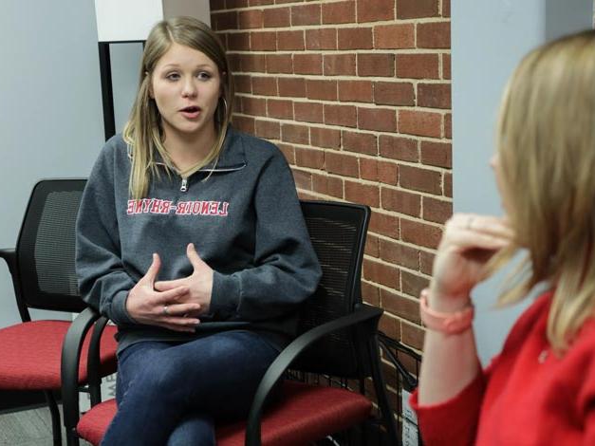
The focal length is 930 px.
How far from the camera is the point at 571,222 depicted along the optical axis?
1.02 meters

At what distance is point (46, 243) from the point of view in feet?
9.46

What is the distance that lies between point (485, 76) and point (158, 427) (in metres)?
1.02

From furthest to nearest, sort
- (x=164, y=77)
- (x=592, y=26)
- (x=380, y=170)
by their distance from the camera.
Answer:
(x=380, y=170), (x=164, y=77), (x=592, y=26)

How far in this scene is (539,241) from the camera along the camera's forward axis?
1055 mm

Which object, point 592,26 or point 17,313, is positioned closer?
point 592,26

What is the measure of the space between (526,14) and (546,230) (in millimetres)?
924

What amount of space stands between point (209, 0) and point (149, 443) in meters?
2.21

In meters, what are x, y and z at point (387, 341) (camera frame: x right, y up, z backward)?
(0.26, -0.33, -2.63)

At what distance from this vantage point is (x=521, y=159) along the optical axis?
1037 millimetres

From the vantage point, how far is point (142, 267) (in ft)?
7.34

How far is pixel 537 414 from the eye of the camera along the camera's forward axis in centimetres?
104

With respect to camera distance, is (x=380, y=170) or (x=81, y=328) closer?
(x=81, y=328)

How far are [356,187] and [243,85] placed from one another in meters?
0.93

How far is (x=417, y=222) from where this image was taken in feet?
8.42

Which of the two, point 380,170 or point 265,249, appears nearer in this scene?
point 265,249

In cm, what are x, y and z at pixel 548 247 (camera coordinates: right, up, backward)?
(29, -3, -106)

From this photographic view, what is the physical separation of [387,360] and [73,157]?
5.28 feet

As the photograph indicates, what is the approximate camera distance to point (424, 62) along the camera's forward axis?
2.43 meters

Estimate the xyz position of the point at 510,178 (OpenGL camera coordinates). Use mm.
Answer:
(242, 50, -1060)

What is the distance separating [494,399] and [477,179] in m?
0.97

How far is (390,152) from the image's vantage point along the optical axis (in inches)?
104

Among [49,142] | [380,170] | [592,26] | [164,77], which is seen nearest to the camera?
[592,26]
